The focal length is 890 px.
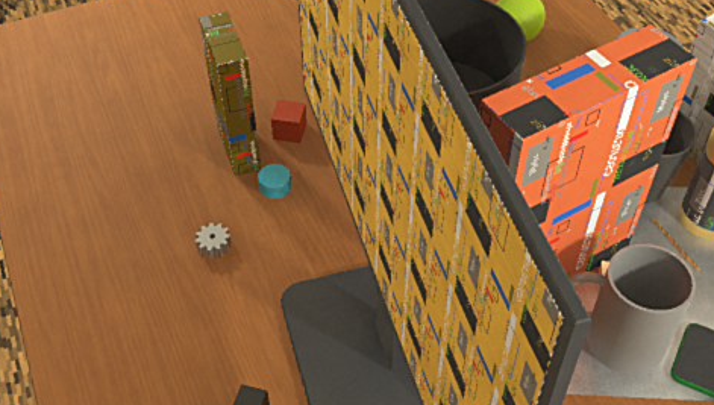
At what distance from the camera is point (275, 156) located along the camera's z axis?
1.125 m

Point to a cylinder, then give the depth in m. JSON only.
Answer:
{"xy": [275, 181], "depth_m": 1.070}

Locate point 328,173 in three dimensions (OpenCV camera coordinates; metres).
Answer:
(-0.036, -0.036, 1.106)

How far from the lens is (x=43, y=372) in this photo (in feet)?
3.029

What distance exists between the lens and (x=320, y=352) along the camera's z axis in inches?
36.50

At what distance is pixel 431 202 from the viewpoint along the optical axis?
581mm

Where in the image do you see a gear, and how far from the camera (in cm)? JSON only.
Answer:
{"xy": [212, 240], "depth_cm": 101.5}

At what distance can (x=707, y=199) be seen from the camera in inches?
39.26

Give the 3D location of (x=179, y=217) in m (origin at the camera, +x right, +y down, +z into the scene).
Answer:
(-0.212, 0.018, 1.060)

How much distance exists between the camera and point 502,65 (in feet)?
3.866

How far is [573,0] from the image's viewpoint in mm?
1330

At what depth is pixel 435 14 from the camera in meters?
1.181

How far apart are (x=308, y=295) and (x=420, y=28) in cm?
50.0
